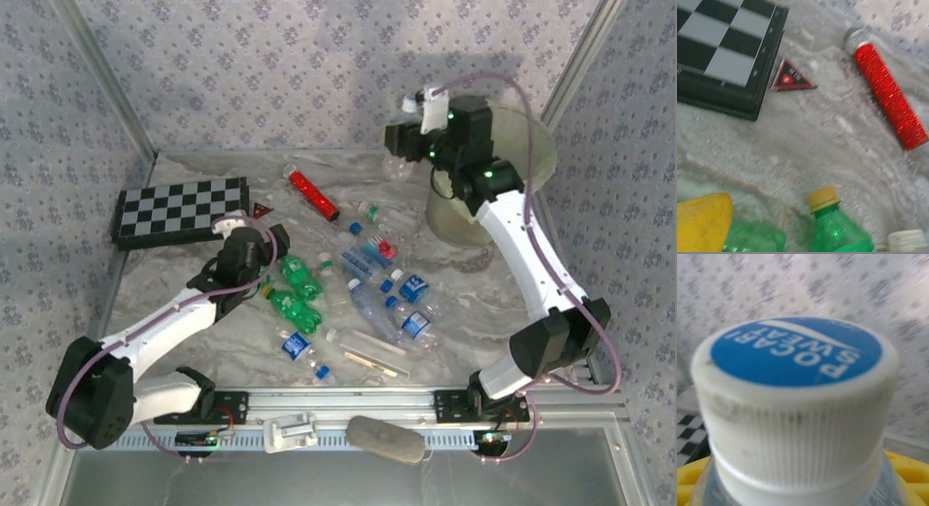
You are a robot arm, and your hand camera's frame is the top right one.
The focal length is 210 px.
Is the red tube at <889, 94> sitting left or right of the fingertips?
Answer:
right
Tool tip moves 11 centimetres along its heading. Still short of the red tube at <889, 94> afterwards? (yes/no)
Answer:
yes
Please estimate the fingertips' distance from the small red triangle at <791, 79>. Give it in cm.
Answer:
22.9 centimetres
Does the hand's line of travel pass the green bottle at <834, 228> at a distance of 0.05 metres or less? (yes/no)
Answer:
no
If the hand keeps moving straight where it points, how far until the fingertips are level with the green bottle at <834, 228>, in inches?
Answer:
2.2 inches
